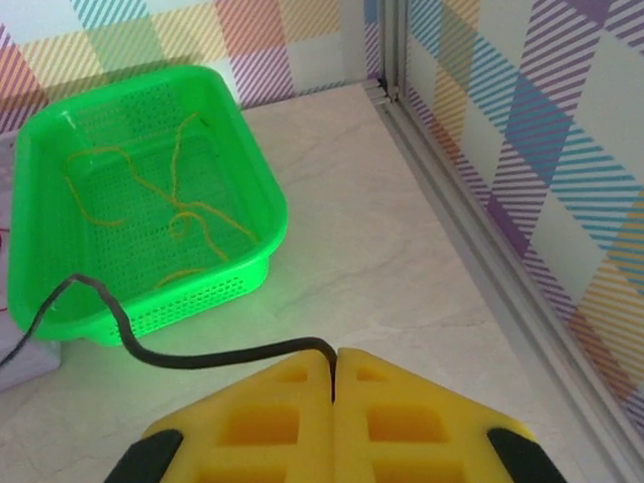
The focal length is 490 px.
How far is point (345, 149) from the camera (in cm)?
67.2
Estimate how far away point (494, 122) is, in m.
0.563
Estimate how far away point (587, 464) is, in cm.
39.5
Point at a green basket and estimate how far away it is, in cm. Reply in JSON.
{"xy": [149, 256], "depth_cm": 56.8}
